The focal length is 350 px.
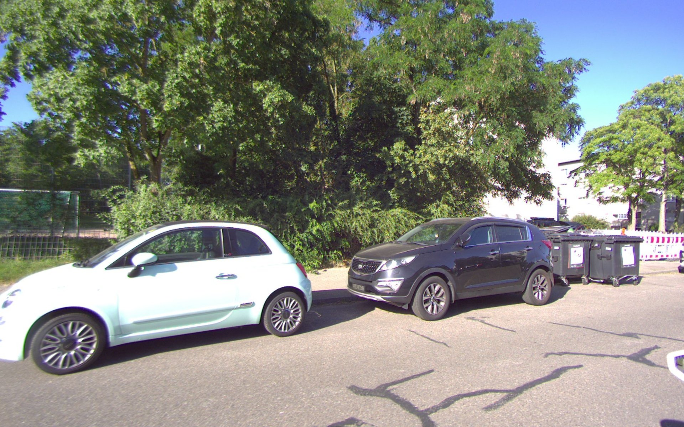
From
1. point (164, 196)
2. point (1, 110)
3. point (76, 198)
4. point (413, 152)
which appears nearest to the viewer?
point (164, 196)

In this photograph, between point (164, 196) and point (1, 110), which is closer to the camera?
point (164, 196)

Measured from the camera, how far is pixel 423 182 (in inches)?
463

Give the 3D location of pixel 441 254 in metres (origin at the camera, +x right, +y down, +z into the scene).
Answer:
(1.58, 0.60, 5.71)

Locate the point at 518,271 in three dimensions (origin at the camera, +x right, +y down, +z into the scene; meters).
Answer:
(3.22, 0.99, 6.51)

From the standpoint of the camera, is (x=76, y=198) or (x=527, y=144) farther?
(x=76, y=198)

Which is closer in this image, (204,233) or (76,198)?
(204,233)

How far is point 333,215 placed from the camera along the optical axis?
10.3 m

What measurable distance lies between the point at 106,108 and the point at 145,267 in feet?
14.1

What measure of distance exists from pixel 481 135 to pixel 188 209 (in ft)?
29.4

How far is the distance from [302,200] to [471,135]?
233 inches

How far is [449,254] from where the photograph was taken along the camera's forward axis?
5874mm

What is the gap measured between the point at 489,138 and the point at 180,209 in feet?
32.0

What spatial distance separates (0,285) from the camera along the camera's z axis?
6563mm

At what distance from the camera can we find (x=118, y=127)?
8491mm

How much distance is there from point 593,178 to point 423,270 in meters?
42.5

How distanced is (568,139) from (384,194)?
5752mm

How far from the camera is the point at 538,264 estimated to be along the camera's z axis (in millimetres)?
7049

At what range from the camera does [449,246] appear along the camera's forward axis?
5786 millimetres

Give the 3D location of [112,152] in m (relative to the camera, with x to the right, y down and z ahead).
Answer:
(-5.93, -1.56, 8.97)

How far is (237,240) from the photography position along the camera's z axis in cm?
550

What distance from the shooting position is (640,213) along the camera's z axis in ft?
179

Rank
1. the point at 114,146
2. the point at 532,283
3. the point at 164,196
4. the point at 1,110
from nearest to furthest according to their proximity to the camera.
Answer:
1. the point at 532,283
2. the point at 114,146
3. the point at 164,196
4. the point at 1,110
